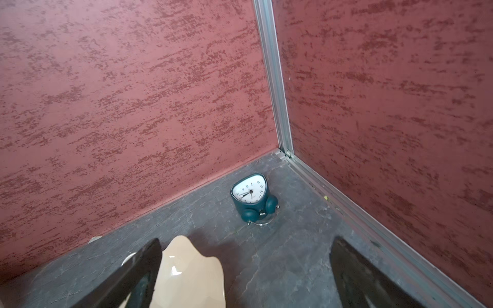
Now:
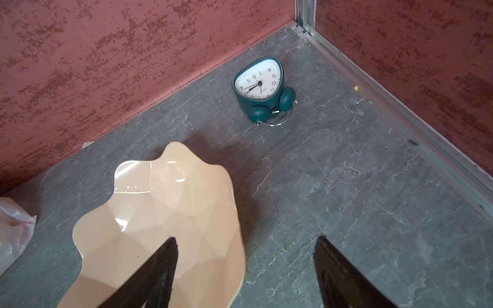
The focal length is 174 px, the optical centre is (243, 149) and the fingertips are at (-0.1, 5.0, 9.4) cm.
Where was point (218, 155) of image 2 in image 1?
[214, 251]
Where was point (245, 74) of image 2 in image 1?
[240, 184]
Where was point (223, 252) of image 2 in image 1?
out of view
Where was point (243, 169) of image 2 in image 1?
[234, 266]
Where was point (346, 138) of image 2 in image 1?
[320, 238]
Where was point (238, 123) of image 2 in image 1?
[233, 222]
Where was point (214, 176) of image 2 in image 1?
[209, 269]
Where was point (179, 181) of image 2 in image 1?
[175, 275]
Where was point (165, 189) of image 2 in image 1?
[161, 286]
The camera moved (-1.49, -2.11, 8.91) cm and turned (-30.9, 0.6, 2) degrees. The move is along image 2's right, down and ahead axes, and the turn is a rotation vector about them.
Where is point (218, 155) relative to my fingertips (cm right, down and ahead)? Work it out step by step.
In image 1: (214, 251)
Lens distortion: small
Without the rotation = (214, 251) rotated by (30.9, -0.6, -2) degrees = (218, 148)
Shift in y = 148 − 155 = -7 px, too small to triangulate
Estimated depth ≈ 30.8 cm
Right of the camera ≈ -4.5 cm
Down from the camera ≈ 0.9 cm
Offset = (right, down, depth) − fingertips = (-4.5, 0.9, 30.8) − (-0.1, 5.0, 9.4) = (-4.4, -4.1, 21.4) cm
Between the fingers? no
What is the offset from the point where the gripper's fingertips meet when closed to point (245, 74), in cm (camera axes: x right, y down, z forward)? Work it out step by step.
In image 1: (240, 184)
Lens distortion: small, but non-square pixels can throw off triangulation
Estimated depth ≈ 28.7 cm
Right of the camera ≈ 0.3 cm
Down from the camera ≈ -11.6 cm
Offset = (right, down, depth) − fingertips = (0.3, -11.6, 28.7) − (-0.1, 5.0, 9.4) = (0.4, -16.6, 19.3) cm
Between the fingers? no
